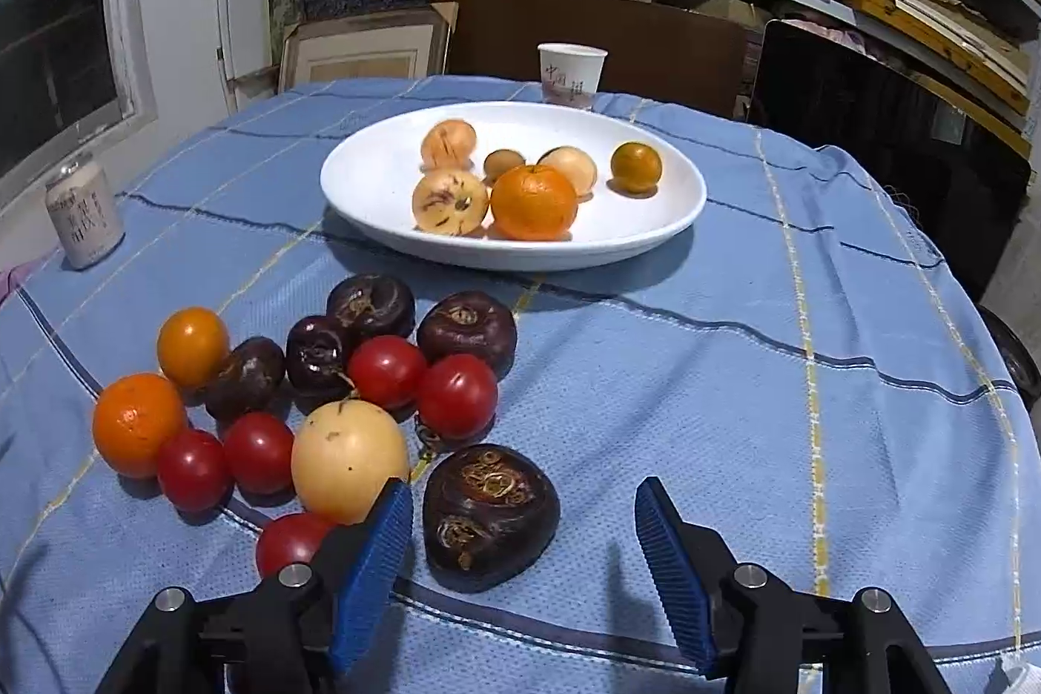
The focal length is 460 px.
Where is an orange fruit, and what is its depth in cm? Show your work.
Pixel: (532, 201)
Endpoints: (491, 202), (577, 202)
Size in the image = 577 − 491 = 86 px
Actual size ≈ 4.5 cm
Distance = focal length × actual size / size in the image = 460 × 4.5 / 86 = 24.1 cm
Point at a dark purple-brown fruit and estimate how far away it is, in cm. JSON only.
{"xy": [491, 509], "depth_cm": 12.9}
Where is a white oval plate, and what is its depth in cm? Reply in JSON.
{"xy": [372, 174], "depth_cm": 28.8}
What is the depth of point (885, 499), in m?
0.147
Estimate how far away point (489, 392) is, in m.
0.161
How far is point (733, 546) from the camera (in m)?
0.142
